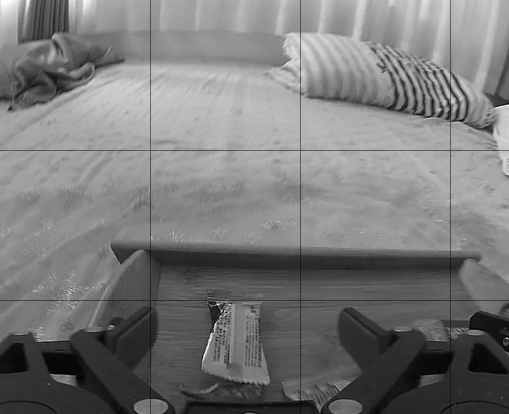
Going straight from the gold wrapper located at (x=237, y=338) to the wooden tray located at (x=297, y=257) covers 9.7 cm.
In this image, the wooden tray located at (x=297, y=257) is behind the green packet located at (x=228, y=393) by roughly 11.3 cm.
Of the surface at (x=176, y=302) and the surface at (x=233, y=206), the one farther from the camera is the surface at (x=233, y=206).
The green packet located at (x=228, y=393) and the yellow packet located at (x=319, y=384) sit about 5.6 cm from each other.
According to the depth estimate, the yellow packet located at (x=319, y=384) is 17.4 cm from the camera.
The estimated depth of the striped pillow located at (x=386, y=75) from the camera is 99.2 cm.
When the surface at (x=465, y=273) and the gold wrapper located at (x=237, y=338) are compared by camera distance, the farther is the surface at (x=465, y=273).
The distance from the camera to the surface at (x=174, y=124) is 58.8 cm.
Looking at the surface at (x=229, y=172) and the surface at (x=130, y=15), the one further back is the surface at (x=130, y=15).
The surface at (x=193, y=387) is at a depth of 17.5 cm.
